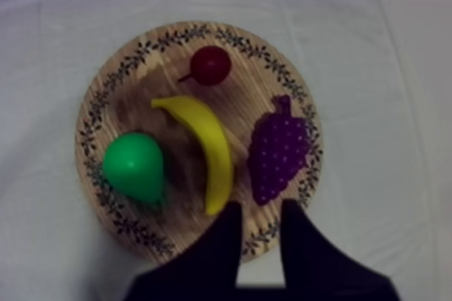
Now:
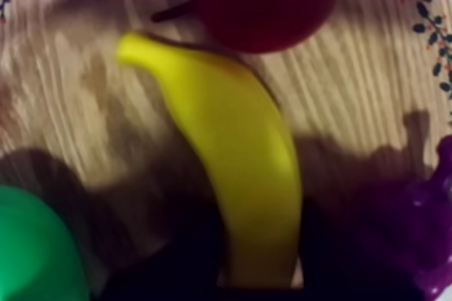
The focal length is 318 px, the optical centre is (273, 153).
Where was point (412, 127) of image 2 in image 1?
[275, 102]
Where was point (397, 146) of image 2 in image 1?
[272, 111]
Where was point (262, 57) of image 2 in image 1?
[213, 88]
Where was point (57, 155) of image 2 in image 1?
[147, 131]
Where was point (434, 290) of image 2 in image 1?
[298, 150]
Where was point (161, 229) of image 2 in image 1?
[189, 155]
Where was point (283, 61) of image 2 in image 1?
[220, 88]
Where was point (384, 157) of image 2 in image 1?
[267, 116]
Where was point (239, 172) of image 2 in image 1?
[214, 119]
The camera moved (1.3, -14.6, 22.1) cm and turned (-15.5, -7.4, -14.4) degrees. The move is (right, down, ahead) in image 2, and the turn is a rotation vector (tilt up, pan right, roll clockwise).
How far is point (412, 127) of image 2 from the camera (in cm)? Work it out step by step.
Match in image 1: (275, 102)
Lens distortion: too large to triangulate
Estimated depth ~ 14.6 cm
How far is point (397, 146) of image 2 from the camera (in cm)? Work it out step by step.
Match in image 1: (272, 111)
Lens distortion: too large to triangulate
Estimated depth ~ 14.8 cm
